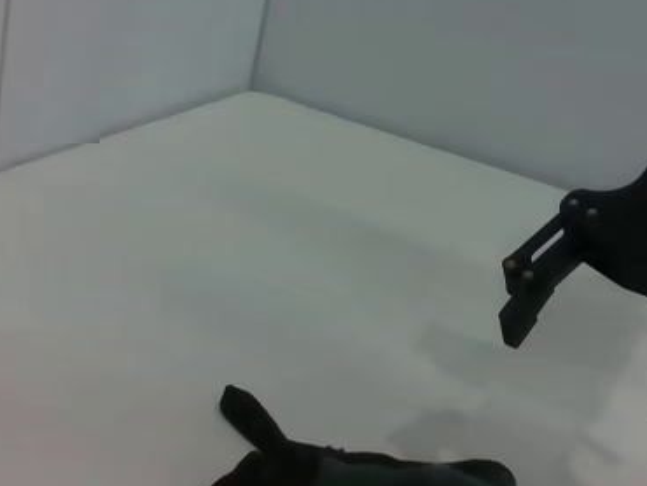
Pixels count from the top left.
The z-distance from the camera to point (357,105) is 39.4 in.
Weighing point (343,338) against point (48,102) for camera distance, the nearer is point (343,338).
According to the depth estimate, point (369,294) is 26.4 in from the camera.
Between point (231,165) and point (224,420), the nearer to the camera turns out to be point (224,420).
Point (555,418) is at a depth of 22.9 in.
